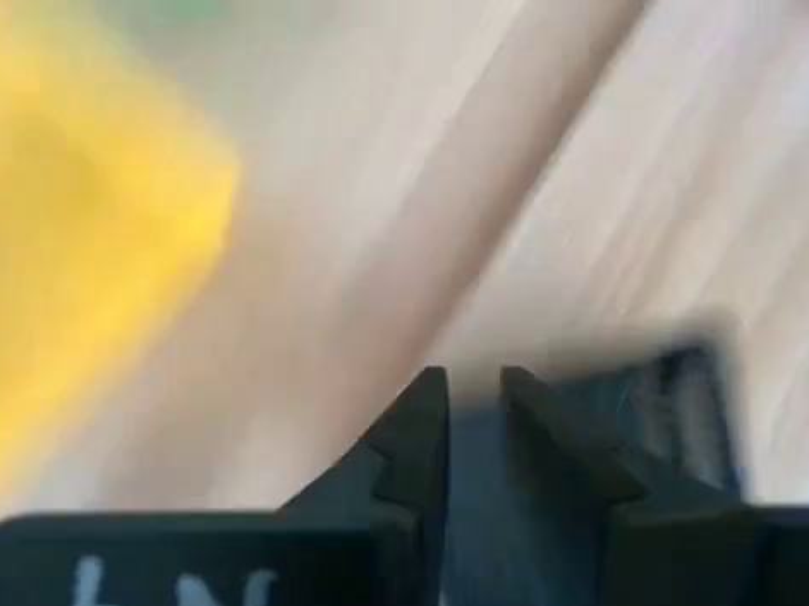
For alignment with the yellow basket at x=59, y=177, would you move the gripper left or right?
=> Going by the photo, left.
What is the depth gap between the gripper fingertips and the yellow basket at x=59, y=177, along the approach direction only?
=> 14.6 centimetres.
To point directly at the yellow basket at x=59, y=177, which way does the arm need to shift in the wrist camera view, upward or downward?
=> Should be up.
